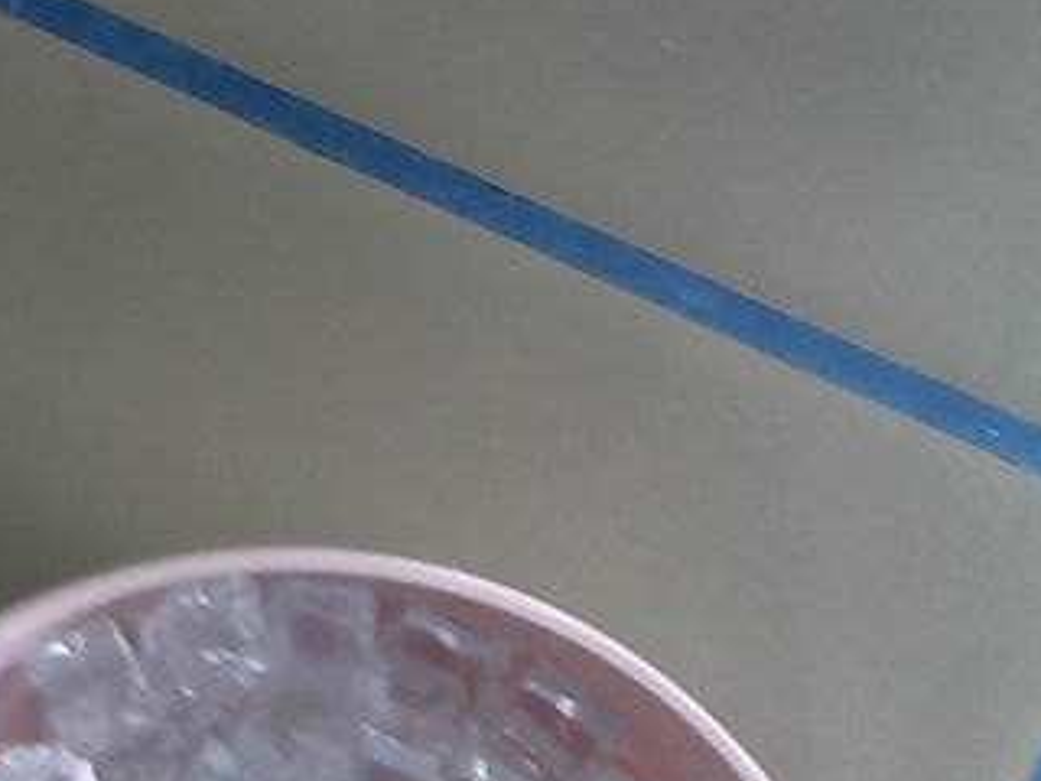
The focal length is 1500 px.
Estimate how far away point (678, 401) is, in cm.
34.0
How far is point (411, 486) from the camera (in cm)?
34.1
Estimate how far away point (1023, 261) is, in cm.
34.0
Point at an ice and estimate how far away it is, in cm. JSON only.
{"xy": [89, 681], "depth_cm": 28.8}
